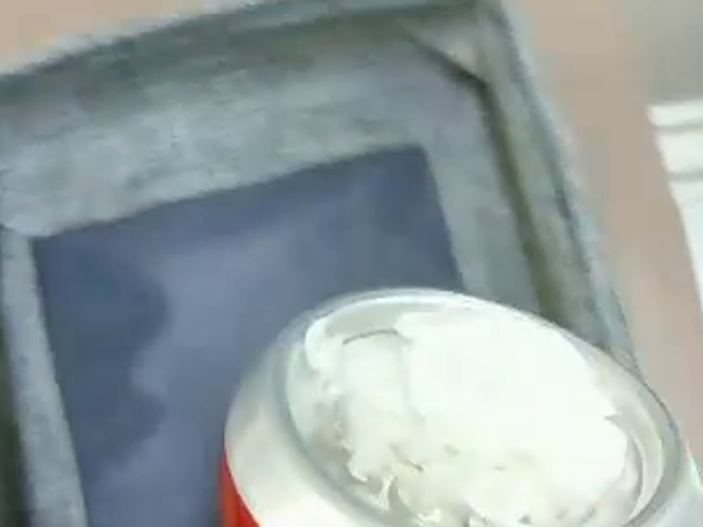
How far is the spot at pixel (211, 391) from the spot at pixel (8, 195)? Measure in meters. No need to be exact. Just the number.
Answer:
0.11
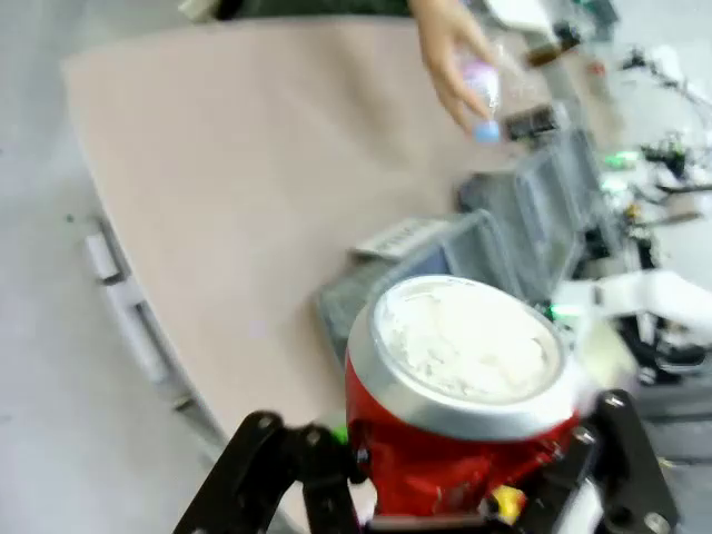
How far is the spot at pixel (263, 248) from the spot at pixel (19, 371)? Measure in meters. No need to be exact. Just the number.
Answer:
0.89
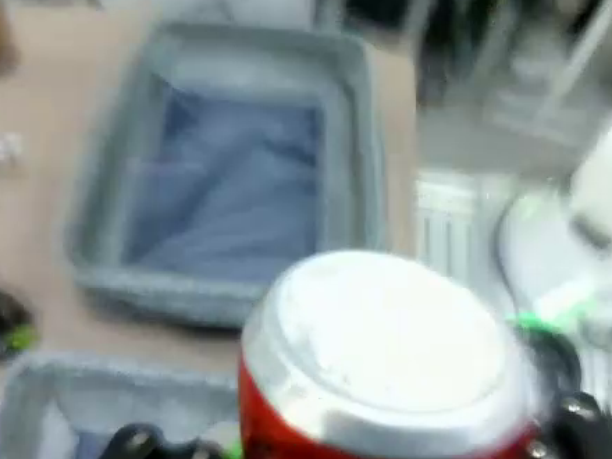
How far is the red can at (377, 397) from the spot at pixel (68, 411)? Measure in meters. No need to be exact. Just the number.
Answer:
0.30
